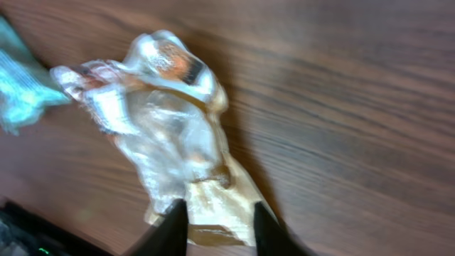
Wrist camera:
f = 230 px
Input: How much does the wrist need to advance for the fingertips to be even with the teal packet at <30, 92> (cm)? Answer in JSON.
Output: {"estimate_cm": 13.5}
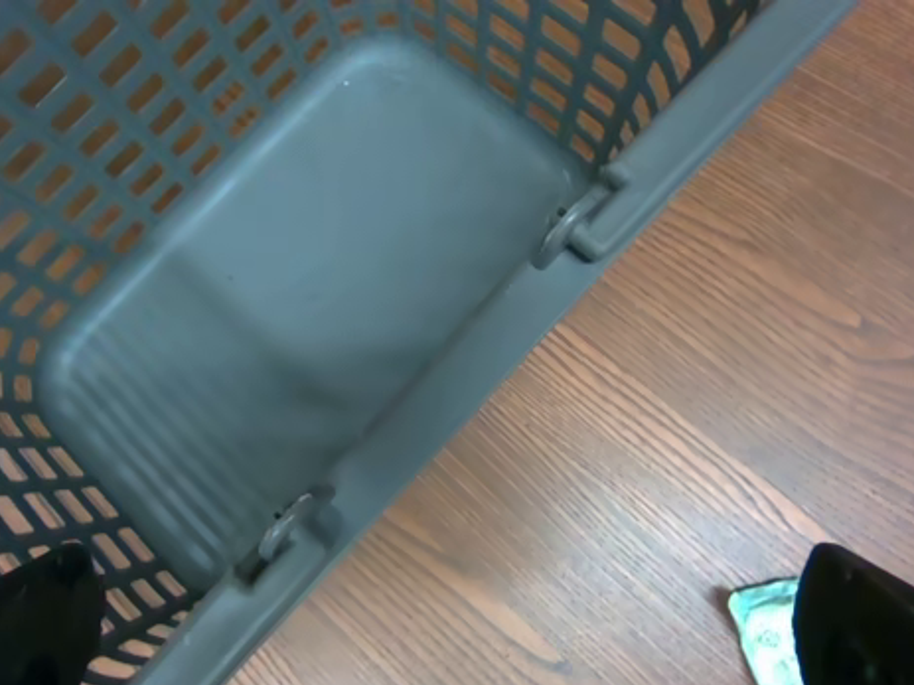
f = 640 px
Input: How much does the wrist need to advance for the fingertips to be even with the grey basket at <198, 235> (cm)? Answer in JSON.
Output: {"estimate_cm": 37.0}
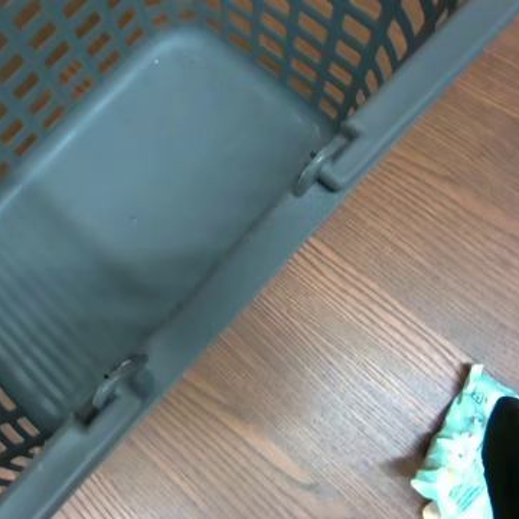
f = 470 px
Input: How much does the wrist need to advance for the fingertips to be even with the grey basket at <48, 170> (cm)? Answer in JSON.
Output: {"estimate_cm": 37.1}
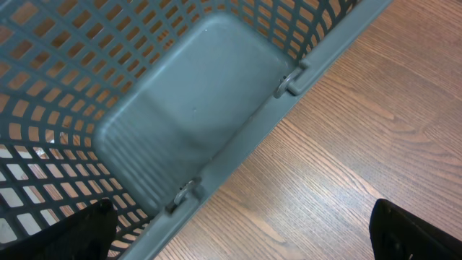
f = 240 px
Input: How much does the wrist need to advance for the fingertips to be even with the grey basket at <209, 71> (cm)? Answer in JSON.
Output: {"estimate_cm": 37.7}
